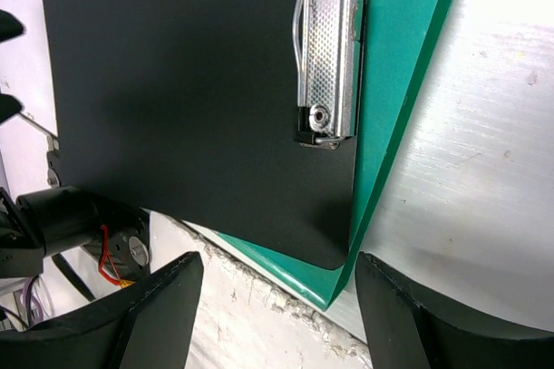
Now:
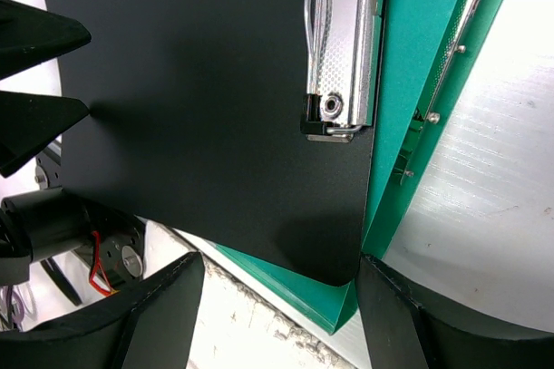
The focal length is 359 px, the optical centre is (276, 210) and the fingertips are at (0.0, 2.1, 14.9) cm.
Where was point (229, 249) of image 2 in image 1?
[229, 236]
